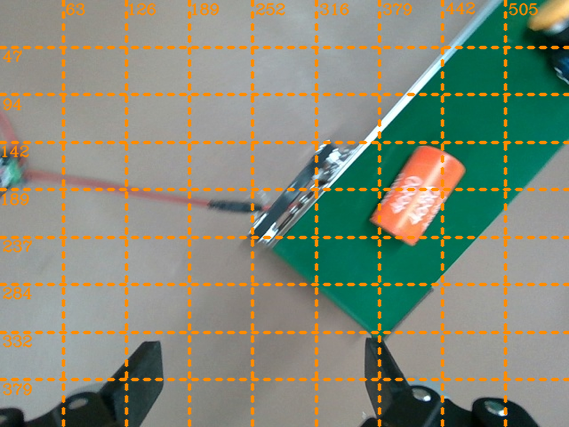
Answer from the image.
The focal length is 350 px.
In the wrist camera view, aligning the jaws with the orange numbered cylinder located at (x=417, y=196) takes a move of 12.8 cm to the right and 6.8 cm up.
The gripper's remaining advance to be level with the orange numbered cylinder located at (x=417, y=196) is 15.4 cm.
